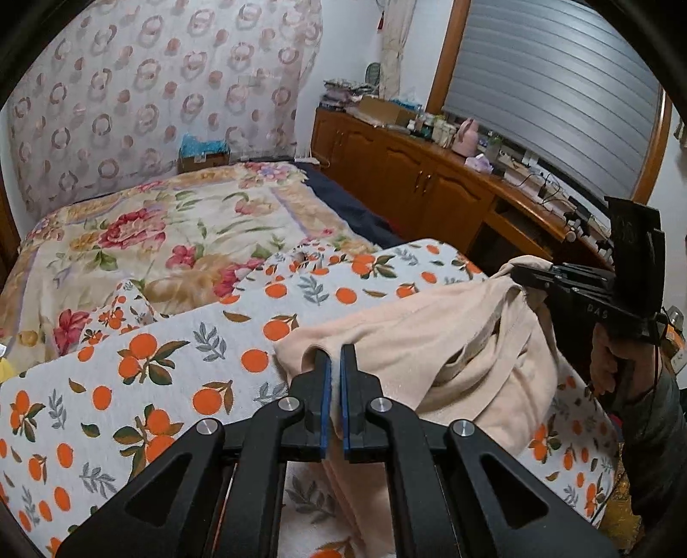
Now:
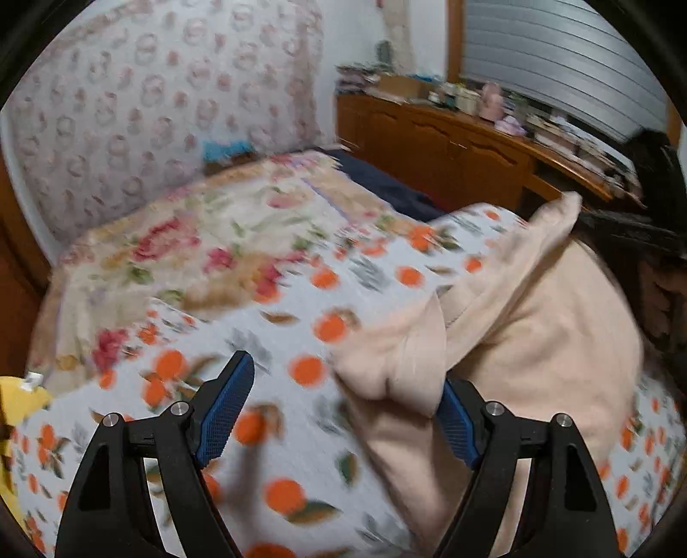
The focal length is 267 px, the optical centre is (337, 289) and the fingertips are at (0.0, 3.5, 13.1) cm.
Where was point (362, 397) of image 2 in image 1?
[295, 382]
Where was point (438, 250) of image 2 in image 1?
[375, 276]
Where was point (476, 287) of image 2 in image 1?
[402, 312]
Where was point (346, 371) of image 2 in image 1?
[284, 362]
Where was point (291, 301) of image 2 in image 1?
[245, 304]
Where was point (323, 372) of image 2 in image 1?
[267, 362]
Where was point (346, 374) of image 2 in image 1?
[284, 364]
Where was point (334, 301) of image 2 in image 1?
[281, 308]
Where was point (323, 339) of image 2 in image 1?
[269, 337]
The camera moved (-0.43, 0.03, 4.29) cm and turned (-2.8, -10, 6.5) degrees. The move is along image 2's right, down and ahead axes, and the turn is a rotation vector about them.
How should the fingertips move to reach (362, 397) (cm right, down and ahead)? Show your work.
Same point in image 1: (295, 382)
Lens distortion: small
Without the rotation = (295, 382) rotated by (2.8, 10, -6.5) degrees = (352, 368)
Disparity in y = 368 − 397 = -29 px
Pixels from centre = 368 − 289 = 79 px
Depth = (focal length × move down − pixels from centre × move ahead) / disparity = (267 × 0.03 − 79 × 4.29) / (-29) = (8.01 − 338.91) / (-29) = -330.9 / (-29) = 11.4 cm
Right of the camera ≈ 1.1 cm
Down from the camera ≈ 4.9 cm
Offset = (right, down, depth) − fingertips = (1.1, 4.9, 11.4) − (0.0, 3.5, 13.1) = (1.1, 1.4, -1.7) cm
Between the fingers? yes
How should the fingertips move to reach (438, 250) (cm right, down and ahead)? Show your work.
Same point in image 1: (375, 276)
Lens distortion: too large to triangulate
Estimated depth ≈ 21.7 cm
Right of the camera ≈ 8.7 cm
Down from the camera ≈ -3.3 cm
Offset = (right, down, depth) − fingertips = (8.7, -3.3, 21.7) − (0.0, 3.5, 13.1) = (8.7, -6.8, 8.6) cm
Between the fingers? no
